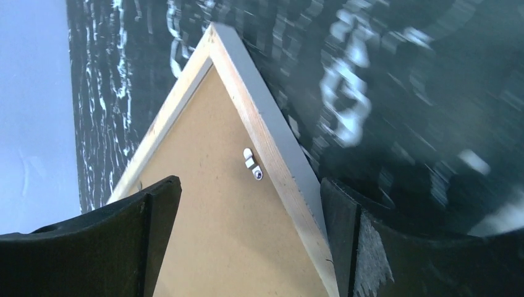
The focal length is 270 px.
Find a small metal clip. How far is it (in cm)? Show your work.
Position in the image: (251, 165)
Endpoints: (244, 149), (260, 179)
Span in pixels = sqrt((260 - 244)**2 + (179 - 149)**2) = 34 px
True span ~ 2.4 cm
Depth = focal length * true span / span in pixels = 270 * 2.4 / 34 = 19.1 cm
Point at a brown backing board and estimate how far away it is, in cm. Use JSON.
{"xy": [220, 52], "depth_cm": 17.5}
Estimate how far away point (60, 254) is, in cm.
6.1
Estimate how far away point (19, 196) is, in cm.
53.2
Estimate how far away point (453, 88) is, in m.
0.110
